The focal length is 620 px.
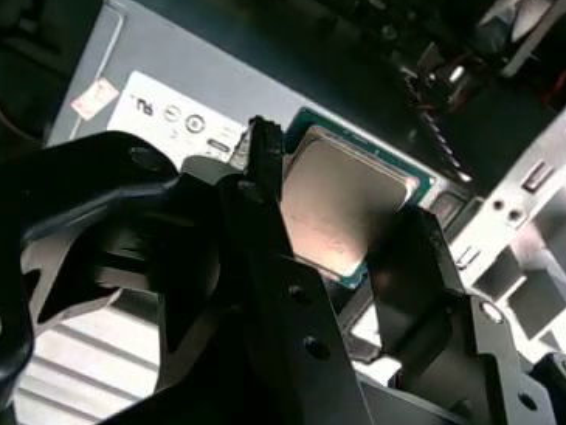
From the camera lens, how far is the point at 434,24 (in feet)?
0.99

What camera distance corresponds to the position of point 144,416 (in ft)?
0.23

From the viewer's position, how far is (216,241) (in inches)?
4.17

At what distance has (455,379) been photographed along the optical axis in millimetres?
107

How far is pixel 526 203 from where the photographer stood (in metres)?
0.21

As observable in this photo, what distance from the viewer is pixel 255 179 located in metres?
0.12

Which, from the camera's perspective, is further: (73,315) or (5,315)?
(73,315)

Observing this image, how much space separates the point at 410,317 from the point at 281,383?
65mm

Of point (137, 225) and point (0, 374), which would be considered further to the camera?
point (137, 225)

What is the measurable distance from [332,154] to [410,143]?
95mm

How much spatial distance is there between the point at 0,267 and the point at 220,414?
33 millimetres

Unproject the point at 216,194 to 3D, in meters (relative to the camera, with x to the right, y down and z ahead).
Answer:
(-0.012, -0.003, 0.113)

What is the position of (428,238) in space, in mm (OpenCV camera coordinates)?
(34, 6, 141)

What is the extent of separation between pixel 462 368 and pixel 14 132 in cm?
23.6

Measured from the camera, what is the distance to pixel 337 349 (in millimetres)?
83

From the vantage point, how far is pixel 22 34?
13.44 inches

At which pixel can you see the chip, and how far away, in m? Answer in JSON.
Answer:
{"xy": [343, 200], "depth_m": 0.150}

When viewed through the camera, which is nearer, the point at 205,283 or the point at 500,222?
the point at 205,283
